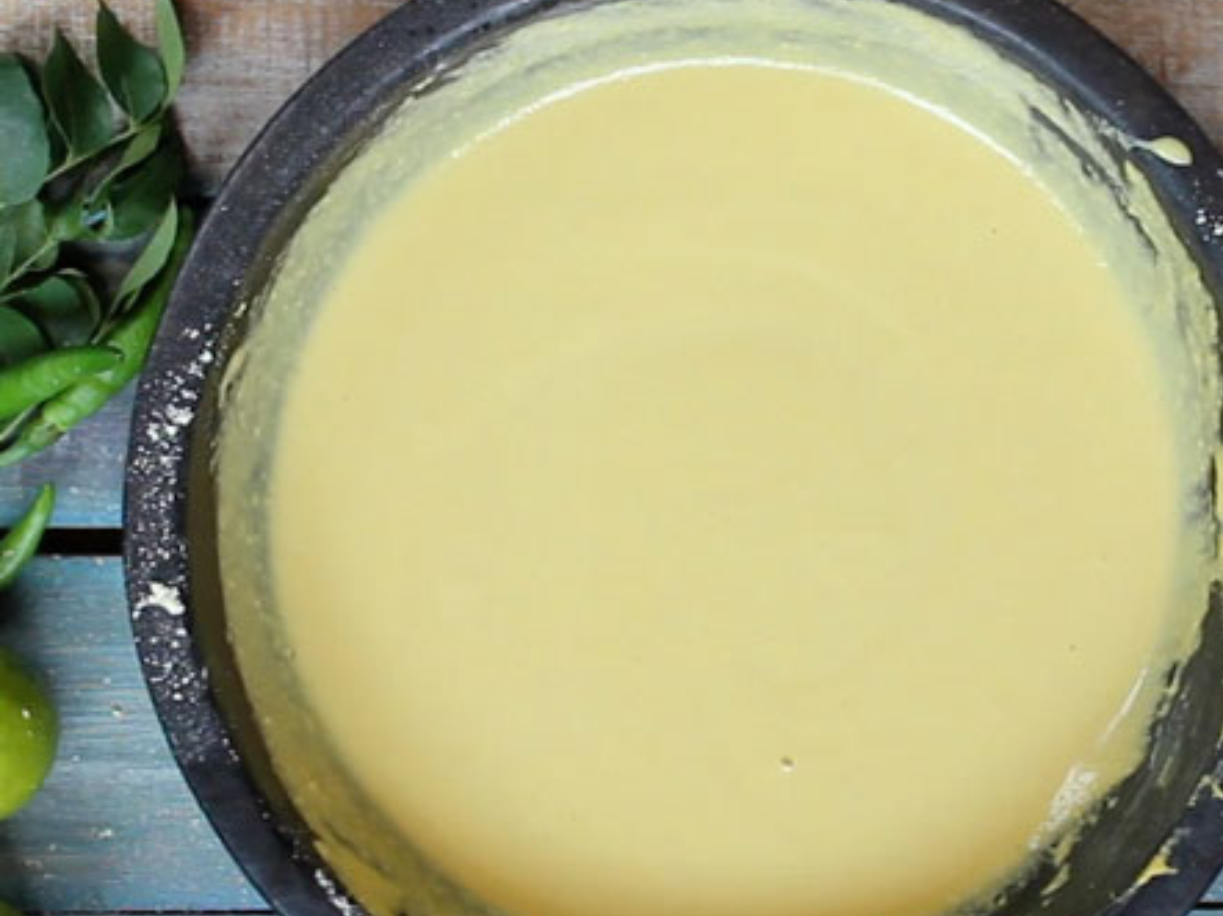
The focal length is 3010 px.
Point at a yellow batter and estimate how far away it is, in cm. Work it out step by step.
Position in the image: (723, 510)
Endpoints: (225, 452), (1196, 543)
Apparent size = sqrt((1196 - 225)^2 + (543 - 452)^2) = 975 px
Actual size: about 21.2 cm
Distance from the camera = focal length * actual size / apparent size = 3010 * 21.2 / 975 = 65.4 cm
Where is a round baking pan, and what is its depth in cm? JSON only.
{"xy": [1130, 823], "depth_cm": 64.9}
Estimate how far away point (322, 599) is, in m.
0.655
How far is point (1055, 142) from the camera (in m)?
0.646
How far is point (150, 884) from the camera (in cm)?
69.7
